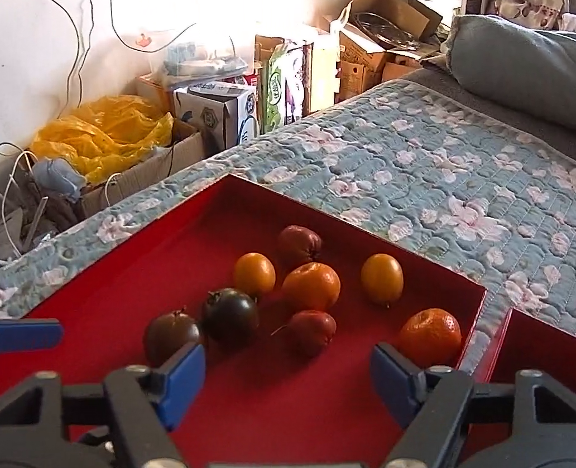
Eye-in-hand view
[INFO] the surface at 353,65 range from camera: 71.5 in
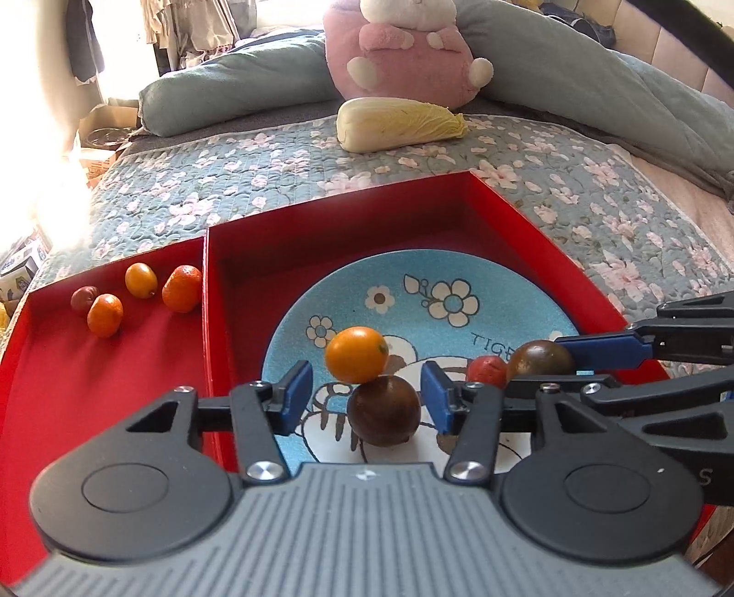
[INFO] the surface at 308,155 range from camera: 18.9 in
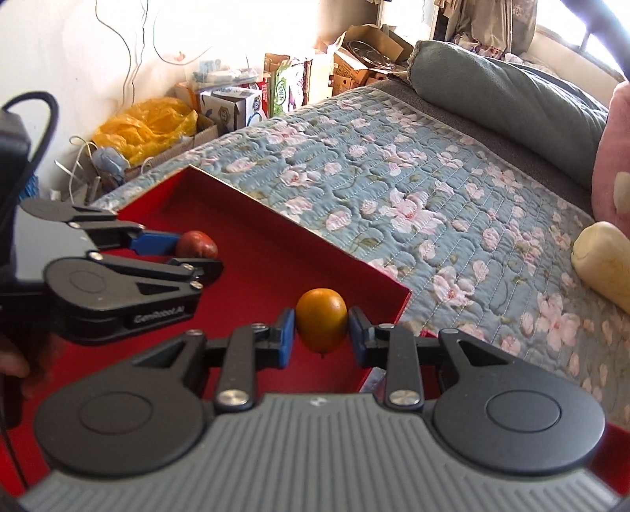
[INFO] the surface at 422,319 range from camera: 8.8 in
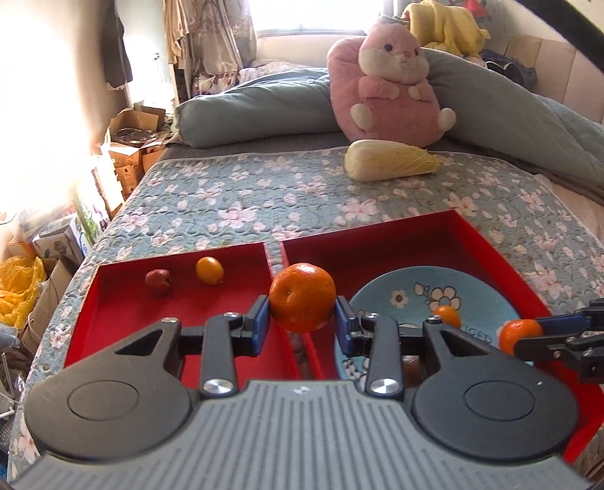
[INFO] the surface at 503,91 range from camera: 23.8 in
